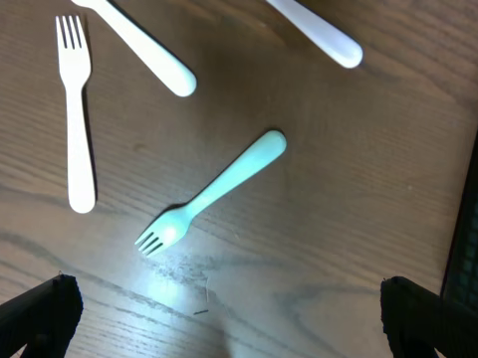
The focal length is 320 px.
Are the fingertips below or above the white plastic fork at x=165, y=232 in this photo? below
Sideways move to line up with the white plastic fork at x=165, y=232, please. left: 5.1 centimetres
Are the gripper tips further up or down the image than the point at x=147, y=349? up
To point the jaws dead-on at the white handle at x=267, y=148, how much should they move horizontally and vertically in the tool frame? right: 3.5 centimetres; down: 2.6 centimetres
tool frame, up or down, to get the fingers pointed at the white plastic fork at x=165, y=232 down
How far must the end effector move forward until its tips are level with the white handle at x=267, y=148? 19.1 centimetres
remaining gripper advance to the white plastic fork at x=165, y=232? 15.6 centimetres
